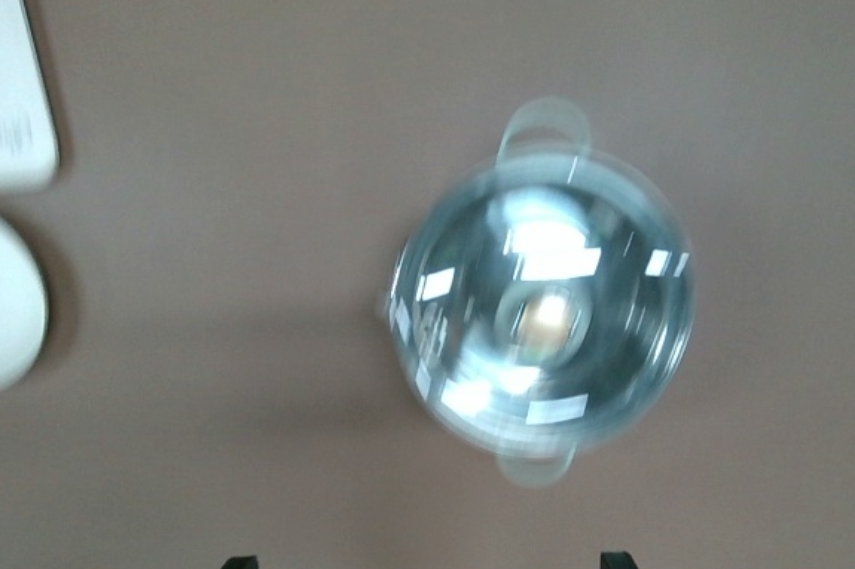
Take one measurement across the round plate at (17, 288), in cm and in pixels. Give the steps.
Physical size: about 15.8 cm
Edge pixels: (18, 236), (18, 379)
Apparent size = 379 - 236 = 143 px
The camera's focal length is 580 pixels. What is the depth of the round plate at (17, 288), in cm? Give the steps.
Depth = focal length * physical size / apparent size = 580 * 15.8 / 143 = 64.1 cm
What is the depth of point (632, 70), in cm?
54.1
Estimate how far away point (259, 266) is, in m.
0.605
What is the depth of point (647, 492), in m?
0.632
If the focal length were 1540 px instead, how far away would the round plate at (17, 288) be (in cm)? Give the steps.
Depth = focal length * physical size / apparent size = 1540 * 15.8 / 143 = 170.2 cm
